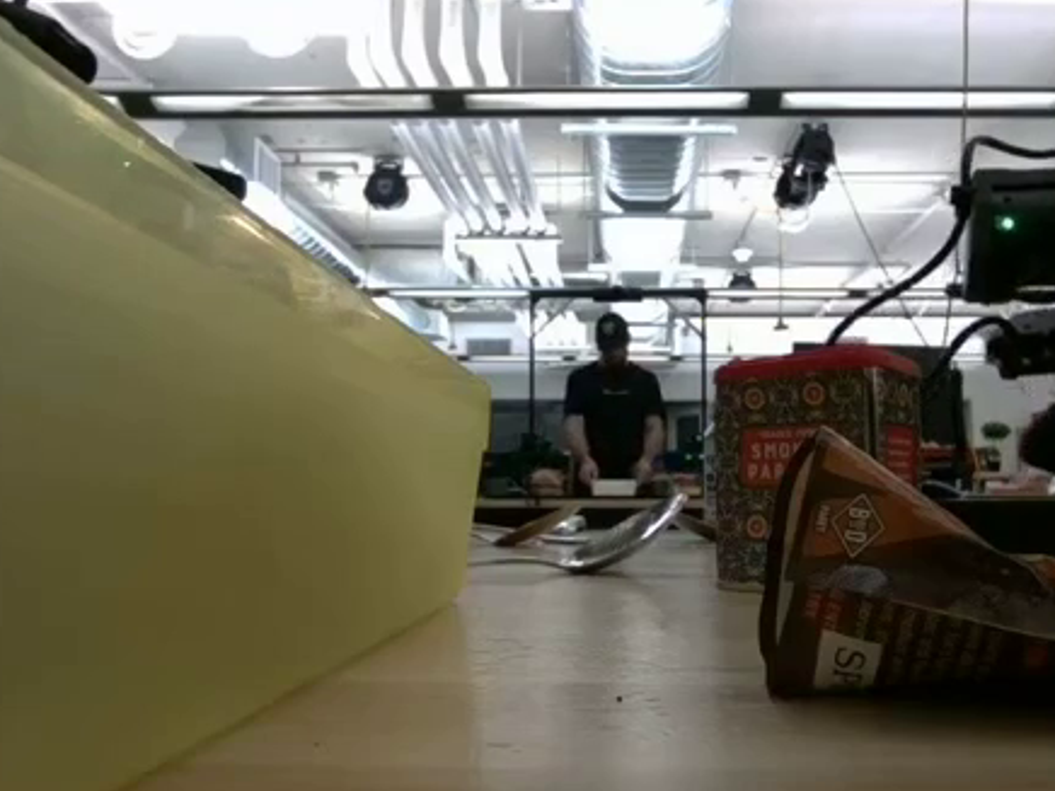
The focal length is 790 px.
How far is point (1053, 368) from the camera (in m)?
0.488
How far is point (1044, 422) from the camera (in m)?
0.443
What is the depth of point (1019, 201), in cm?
43.8
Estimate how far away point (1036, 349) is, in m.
0.479
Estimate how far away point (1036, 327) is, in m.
0.494
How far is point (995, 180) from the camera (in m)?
0.459
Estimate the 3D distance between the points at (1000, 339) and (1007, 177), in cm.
9.7
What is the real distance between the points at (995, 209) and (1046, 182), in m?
0.038
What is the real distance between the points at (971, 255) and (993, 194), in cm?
3.7
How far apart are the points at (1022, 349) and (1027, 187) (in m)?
0.095
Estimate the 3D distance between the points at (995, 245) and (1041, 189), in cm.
4.2
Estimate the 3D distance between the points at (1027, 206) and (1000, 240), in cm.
2.3
